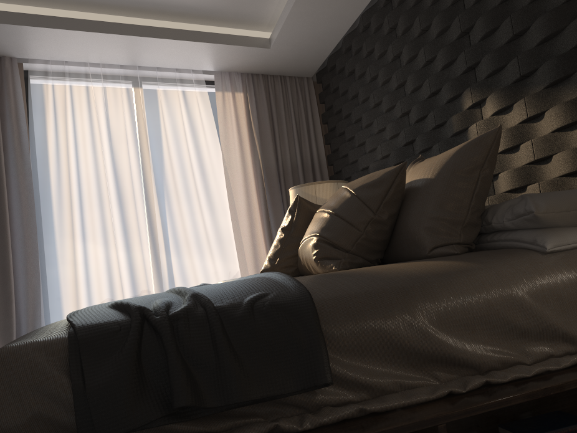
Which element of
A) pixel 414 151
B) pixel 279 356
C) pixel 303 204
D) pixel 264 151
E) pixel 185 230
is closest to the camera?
pixel 279 356

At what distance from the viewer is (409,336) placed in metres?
1.43

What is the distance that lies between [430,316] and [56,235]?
3521 mm

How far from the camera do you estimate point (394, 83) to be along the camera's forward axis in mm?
3671

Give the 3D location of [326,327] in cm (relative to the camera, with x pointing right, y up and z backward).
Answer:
(10, -28, -140)

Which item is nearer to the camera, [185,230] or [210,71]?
[185,230]

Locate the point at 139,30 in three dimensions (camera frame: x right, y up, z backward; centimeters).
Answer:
(-107, 136, -417)

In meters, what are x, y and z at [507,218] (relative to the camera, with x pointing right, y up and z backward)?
(0.80, -0.01, -1.94)

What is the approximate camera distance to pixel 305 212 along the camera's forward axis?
2.53 m

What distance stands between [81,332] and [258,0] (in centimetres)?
341

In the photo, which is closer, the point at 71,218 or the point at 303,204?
the point at 303,204

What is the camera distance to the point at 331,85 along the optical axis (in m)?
4.84

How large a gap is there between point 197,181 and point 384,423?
378 cm

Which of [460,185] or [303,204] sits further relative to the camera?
[303,204]

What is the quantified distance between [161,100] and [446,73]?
8.58 ft

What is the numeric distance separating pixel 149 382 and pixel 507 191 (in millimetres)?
2006

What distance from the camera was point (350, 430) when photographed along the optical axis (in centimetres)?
125

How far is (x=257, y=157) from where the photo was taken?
4931 mm

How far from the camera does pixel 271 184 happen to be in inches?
196

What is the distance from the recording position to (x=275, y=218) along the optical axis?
4.94 metres

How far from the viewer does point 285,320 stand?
4.49 ft

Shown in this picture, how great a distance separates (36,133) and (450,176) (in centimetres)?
341

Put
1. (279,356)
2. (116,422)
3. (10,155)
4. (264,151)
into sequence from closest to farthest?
(116,422)
(279,356)
(10,155)
(264,151)
